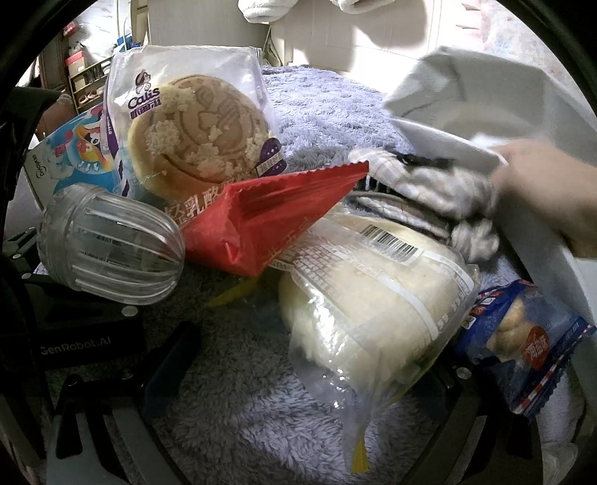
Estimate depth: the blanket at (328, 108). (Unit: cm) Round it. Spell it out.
Twenty-four centimetres
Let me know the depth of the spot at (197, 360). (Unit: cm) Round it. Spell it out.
Eight centimetres
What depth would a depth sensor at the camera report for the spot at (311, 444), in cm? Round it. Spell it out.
Six centimetres
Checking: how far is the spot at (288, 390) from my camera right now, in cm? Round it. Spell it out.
Eight centimetres
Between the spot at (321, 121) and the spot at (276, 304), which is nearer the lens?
The spot at (276, 304)
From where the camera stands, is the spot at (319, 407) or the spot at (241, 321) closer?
The spot at (319, 407)
